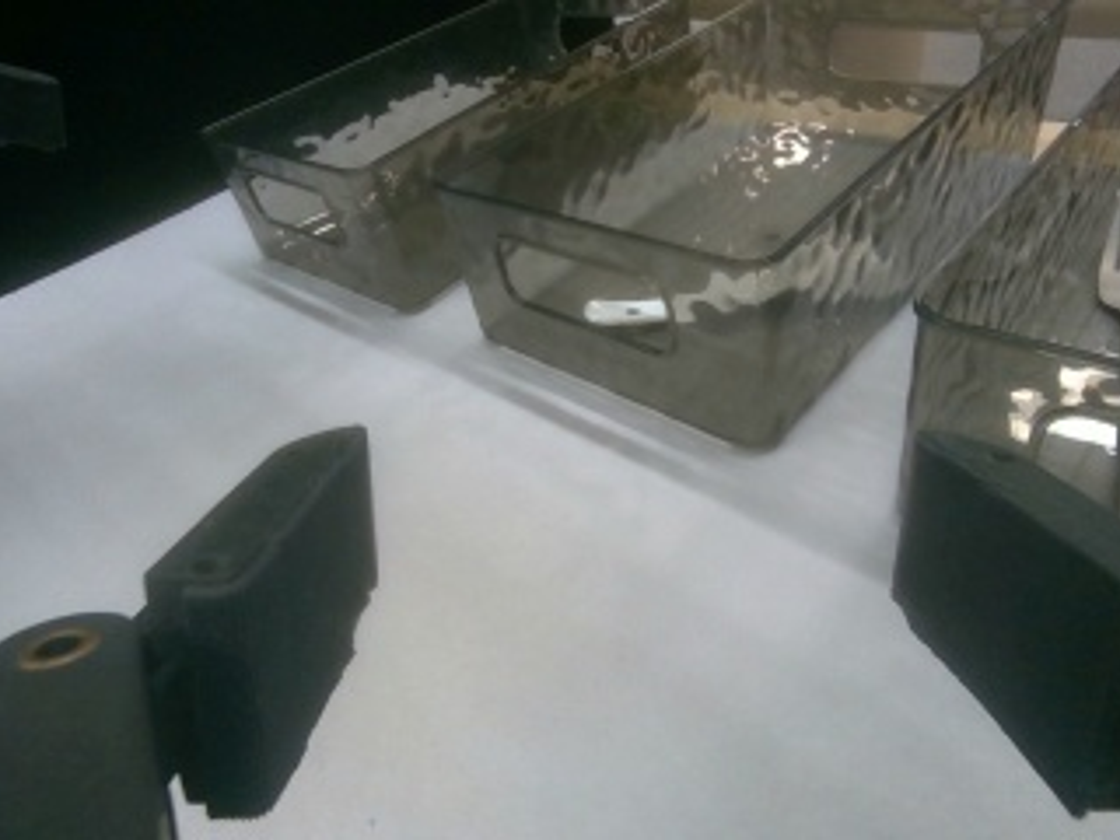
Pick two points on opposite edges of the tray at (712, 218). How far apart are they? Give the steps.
Actual size ~ 27.0 cm
Opposite edges: (530, 354), (1055, 52)
Size in the image = sqrt((1055 - 530)**2 + (354 - 52)**2) = 606 px
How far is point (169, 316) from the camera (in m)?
0.422
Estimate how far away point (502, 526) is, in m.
0.261
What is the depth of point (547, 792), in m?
0.190
